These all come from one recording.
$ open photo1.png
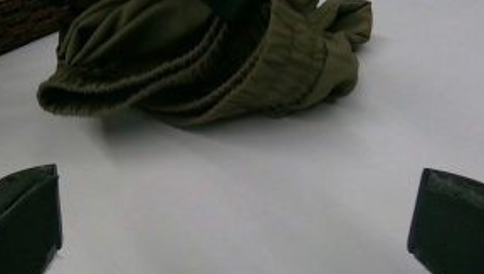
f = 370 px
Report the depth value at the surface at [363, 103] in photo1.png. 0.257 m.
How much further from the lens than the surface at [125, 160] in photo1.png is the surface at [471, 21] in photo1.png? 0.094 m.
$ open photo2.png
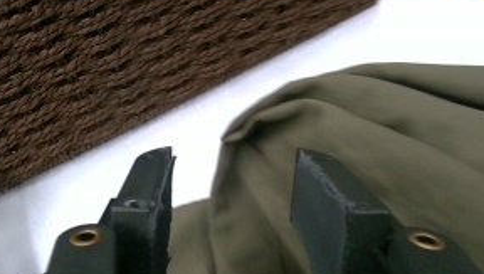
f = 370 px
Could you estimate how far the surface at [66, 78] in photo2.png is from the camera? 0.180 m.
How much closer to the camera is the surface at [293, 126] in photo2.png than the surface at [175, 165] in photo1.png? 0.044 m.
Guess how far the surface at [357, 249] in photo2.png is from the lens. 0.074 m.
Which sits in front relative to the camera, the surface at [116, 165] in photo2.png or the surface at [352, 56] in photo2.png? The surface at [116, 165] in photo2.png.
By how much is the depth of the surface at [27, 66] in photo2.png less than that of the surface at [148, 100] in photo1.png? 0.071 m.
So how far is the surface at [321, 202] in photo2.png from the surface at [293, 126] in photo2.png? 0.097 m.
